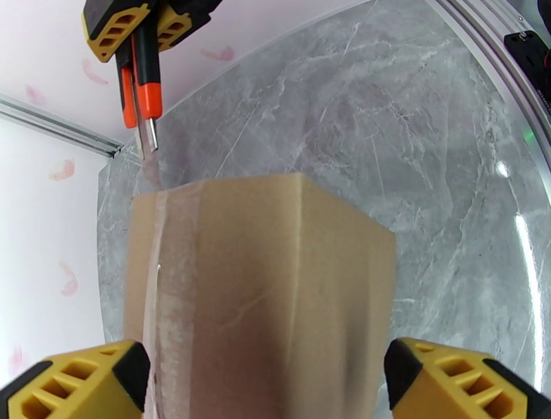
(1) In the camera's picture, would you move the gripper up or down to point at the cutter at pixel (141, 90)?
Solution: up
